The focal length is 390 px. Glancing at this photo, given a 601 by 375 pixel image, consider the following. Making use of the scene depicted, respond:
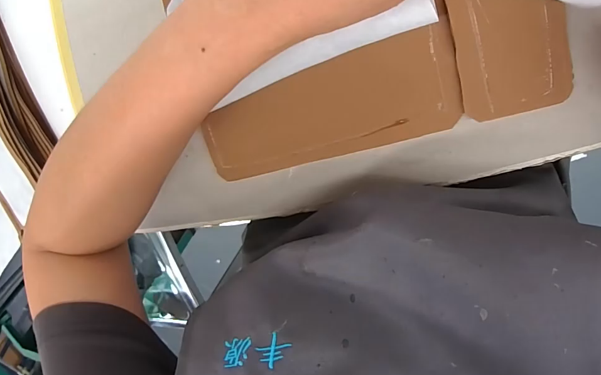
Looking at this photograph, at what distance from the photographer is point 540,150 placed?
22.4 cm

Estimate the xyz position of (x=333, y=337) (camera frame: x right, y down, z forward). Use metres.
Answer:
(0.013, 0.071, 0.172)

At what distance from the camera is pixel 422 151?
238mm

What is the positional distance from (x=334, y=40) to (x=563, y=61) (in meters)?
0.146

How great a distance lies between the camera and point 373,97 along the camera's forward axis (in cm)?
22.5

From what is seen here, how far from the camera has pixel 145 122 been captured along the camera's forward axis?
0.165 metres

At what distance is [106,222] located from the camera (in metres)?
0.195

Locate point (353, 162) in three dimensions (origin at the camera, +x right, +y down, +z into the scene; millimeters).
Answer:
(34, -16, 250)

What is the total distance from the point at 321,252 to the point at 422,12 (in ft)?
0.450

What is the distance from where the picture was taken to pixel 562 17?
180mm

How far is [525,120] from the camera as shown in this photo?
21.6cm

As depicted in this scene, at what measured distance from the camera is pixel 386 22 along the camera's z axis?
7.33 inches

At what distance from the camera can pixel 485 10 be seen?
18.7 centimetres

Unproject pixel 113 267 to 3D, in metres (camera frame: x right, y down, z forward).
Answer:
(-0.116, 0.052, 0.215)
